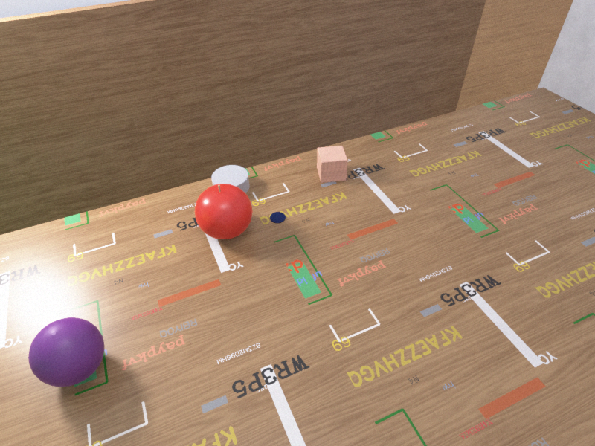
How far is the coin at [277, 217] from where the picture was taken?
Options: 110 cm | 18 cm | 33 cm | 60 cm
60 cm

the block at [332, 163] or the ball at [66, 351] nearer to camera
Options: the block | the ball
the ball

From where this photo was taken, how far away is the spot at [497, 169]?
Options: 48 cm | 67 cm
67 cm

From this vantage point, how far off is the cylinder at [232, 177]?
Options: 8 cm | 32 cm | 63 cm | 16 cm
63 cm

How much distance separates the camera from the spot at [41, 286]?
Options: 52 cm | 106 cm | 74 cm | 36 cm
52 cm

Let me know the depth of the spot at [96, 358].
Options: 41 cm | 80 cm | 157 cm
41 cm

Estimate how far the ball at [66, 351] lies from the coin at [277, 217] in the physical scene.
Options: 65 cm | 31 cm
31 cm

